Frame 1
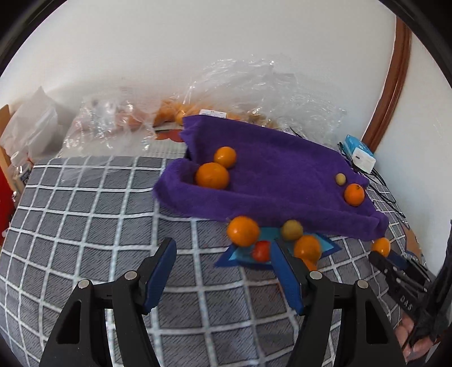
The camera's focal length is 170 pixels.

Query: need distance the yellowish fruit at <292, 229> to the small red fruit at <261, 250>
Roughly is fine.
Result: 0.05 m
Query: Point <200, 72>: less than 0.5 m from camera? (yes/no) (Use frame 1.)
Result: Yes
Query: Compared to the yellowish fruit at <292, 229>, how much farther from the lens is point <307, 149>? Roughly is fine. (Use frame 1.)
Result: 0.16 m
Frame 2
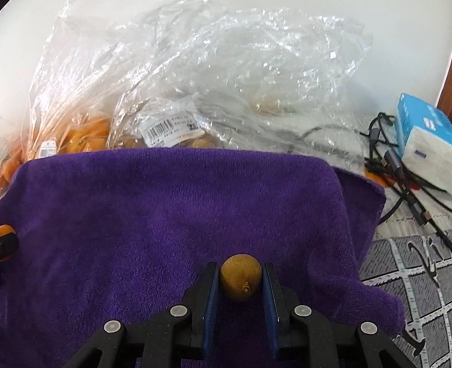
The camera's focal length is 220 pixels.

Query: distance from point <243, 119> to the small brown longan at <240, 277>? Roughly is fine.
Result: 0.14 m
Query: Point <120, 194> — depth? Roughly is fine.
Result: 0.17 m
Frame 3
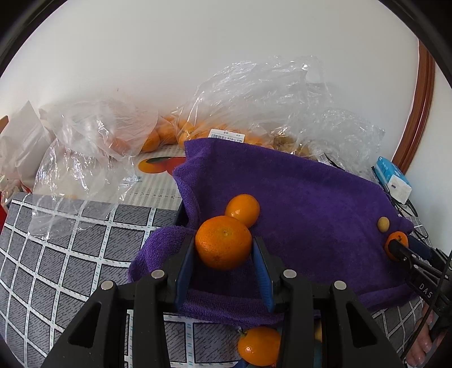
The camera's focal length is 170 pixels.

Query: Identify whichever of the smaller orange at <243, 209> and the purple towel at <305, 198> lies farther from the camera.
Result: The purple towel
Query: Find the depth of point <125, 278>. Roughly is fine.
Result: 0.11 m
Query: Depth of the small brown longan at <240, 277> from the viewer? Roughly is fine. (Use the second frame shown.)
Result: 0.10 m
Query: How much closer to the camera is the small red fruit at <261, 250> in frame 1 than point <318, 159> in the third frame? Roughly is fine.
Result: 0.10 m
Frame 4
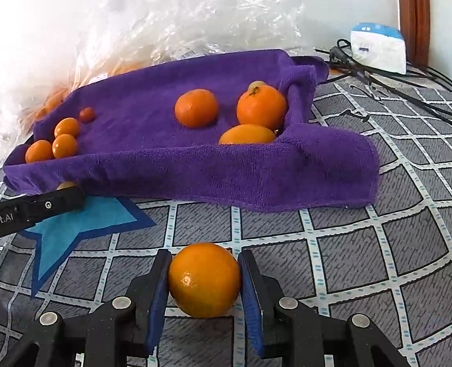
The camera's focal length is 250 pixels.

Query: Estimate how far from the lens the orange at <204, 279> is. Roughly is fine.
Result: 0.09 m
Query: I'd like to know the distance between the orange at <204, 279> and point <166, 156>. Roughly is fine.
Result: 0.09 m
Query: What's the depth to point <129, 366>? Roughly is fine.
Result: 0.09 m
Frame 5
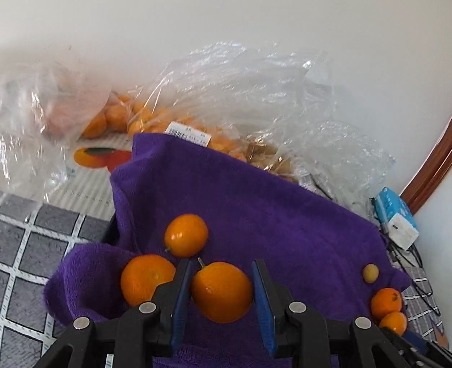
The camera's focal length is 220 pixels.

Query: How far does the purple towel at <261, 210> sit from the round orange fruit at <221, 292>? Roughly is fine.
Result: 0.17 m
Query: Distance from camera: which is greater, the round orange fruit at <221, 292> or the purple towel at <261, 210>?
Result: The purple towel
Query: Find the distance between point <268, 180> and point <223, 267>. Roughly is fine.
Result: 0.17 m
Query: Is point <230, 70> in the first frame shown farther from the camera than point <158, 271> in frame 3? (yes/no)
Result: Yes
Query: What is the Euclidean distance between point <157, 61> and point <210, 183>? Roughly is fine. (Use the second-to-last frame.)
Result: 0.28 m
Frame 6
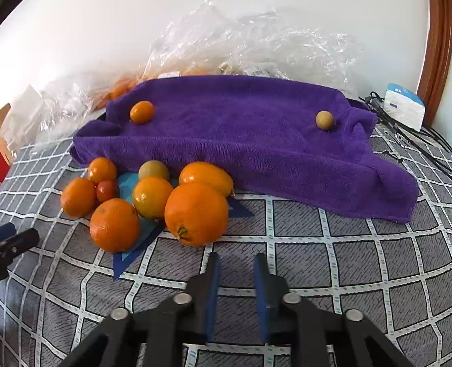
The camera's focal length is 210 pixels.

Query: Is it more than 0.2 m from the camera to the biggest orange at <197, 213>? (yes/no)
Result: No
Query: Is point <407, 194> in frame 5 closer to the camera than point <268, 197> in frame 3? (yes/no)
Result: No
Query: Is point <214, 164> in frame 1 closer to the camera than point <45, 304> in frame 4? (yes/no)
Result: No
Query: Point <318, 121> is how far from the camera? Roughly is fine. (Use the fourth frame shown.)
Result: 0.21 m
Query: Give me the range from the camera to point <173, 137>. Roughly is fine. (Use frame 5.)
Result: 0.24 m
